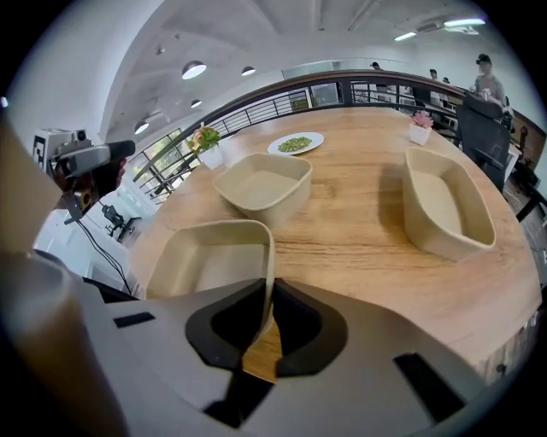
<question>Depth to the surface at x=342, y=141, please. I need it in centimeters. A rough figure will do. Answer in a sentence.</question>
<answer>Seen from the camera, the surface at x=342, y=141 lies at a depth of 29 cm.</answer>
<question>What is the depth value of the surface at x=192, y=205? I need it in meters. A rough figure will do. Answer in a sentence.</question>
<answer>Relative to the camera, the surface at x=192, y=205 sits at a depth of 0.30 m.</answer>
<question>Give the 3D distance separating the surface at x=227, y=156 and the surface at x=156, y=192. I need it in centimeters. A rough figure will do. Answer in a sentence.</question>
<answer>A straight line from the surface at x=227, y=156 to the surface at x=156, y=192 would be 316 cm long.</answer>
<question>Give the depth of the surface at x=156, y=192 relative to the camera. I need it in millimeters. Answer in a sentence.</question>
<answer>The z-distance from the camera to the surface at x=156, y=192 is 2345 mm.</answer>
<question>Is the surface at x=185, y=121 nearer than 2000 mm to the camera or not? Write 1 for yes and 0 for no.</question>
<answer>0</answer>
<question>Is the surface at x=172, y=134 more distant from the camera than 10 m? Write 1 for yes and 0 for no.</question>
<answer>0</answer>
